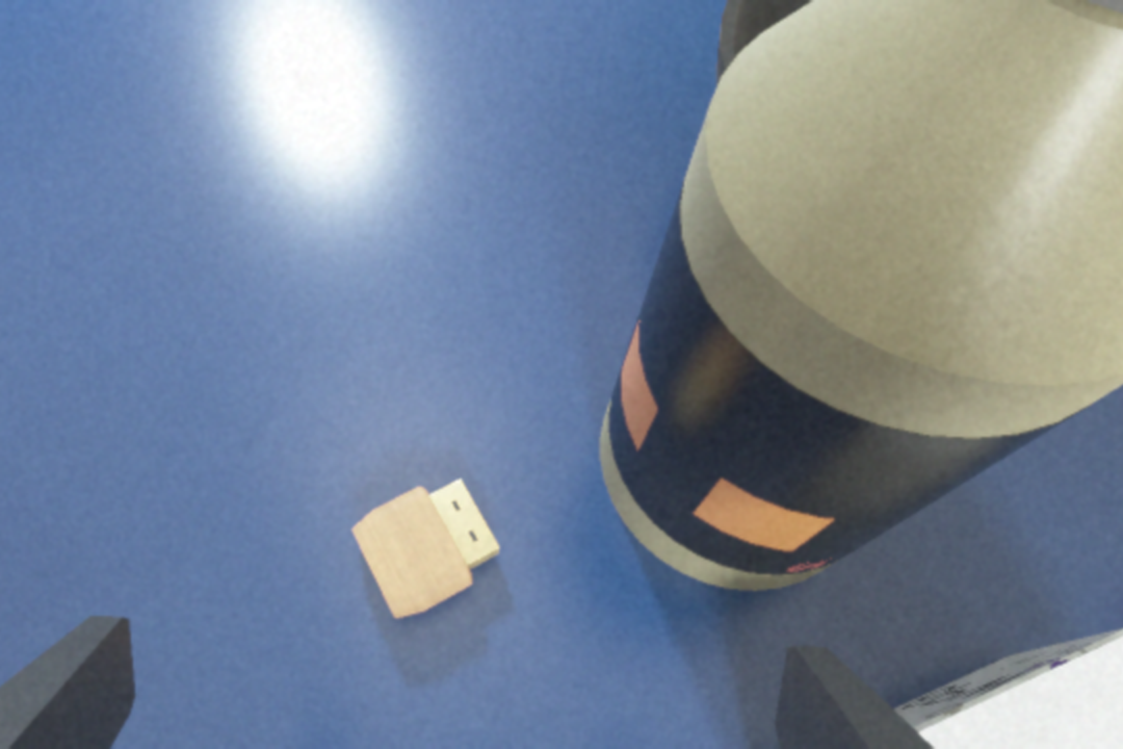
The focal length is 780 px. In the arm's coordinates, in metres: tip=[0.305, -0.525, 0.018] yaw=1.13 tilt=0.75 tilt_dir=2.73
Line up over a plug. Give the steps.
Plug: pixel (425, 546)
Where the gripper would land if lowered straight down: (465, 713)
Offset right in the picture ≈ -0.010 m
Offset up in the picture ≈ 0.033 m
Picture right, in the arm's axes = (cos(yaw), sin(yaw)) = (cos(1.13), sin(1.13)) = (0.427, 0.904)
Picture up, in the arm's axes = (-sin(yaw), cos(yaw)) = (-0.904, 0.427)
Move = offset right * picture right + offset up * picture up = -0.010 * (0.427, 0.904) + 0.033 * (-0.904, 0.427) = (-0.034, 0.005) m
Target = tip + move = (0.305, -0.525) + (-0.034, 0.005) = (0.271, -0.520) m
Length of the move = sqrt((-0.034)^2 + 0.005^2) = 0.034 m
Lined up already (within 0.02 m)? 0.034 >= 0.02, so no
